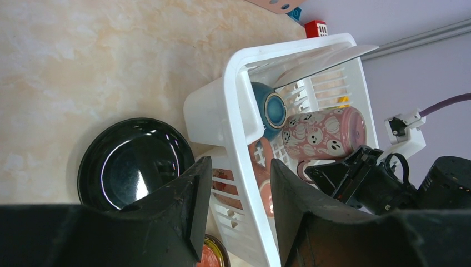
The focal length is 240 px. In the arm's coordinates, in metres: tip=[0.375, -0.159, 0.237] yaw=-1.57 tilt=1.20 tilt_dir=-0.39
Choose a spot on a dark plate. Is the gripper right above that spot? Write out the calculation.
Dark plate: at (138, 156)
Going straight down, the gripper lands at: (122, 169)
Error right in the picture ~ 0.017 m
Error up in the picture ~ 0.017 m
Picture right, in the arm's axes = (cos(yaw), sin(yaw)) = (cos(-1.57), sin(-1.57)) = (0.001, -1.000)
Picture up, in the arm's axes = (-sin(yaw), cos(yaw)) = (1.000, 0.001)
Move = error right * picture right + error up * picture up = 0.017 * (0.001, -1.000) + 0.017 * (1.000, 0.001) = (0.017, -0.017) m
Goal = tip + move = (0.375, -0.159) + (0.017, -0.017) = (0.392, -0.176) m
Distance to move = sqrt(0.017**2 + (-0.017)**2) = 0.024 m
Lined up (within 0.02 m)? 0.024 >= 0.02, so no
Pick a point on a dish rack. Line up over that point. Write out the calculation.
Dish rack: at (223, 119)
Going straight down, the gripper lands at: (122, 169)
Error right in the picture ~ 0.058 m
Error up in the picture ~ 0.052 m
Picture right, in the arm's axes = (cos(yaw), sin(yaw)) = (cos(-1.57), sin(-1.57)) = (0.001, -1.000)
Picture up, in the arm's axes = (-sin(yaw), cos(yaw)) = (1.000, 0.001)
Move = error right * picture right + error up * picture up = 0.058 * (0.001, -1.000) + 0.052 * (1.000, 0.001) = (0.052, -0.058) m
Goal = tip + move = (0.375, -0.159) + (0.052, -0.058) = (0.427, -0.217) m
Distance to move = sqrt(0.052**2 + (-0.058)**2) = 0.078 m
Already lined up (within 0.02 m)? 0.078 >= 0.02, so no
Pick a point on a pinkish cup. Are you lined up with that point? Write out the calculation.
Pinkish cup: at (324, 133)
Going straight down, the gripper lands at: (122, 169)
Error right in the picture ~ 0.248 m
Error up in the picture ~ 0.057 m
Picture right, in the arm's axes = (cos(yaw), sin(yaw)) = (cos(-1.57), sin(-1.57)) = (0.001, -1.000)
Picture up, in the arm's axes = (-sin(yaw), cos(yaw)) = (1.000, 0.001)
Move = error right * picture right + error up * picture up = 0.248 * (0.001, -1.000) + 0.057 * (1.000, 0.001) = (0.057, -0.248) m
Goal = tip + move = (0.375, -0.159) + (0.057, -0.248) = (0.432, -0.407) m
Distance to move = sqrt(0.057**2 + (-0.248)**2) = 0.254 m
Lined up (within 0.02 m)? 0.254 >= 0.02, so no
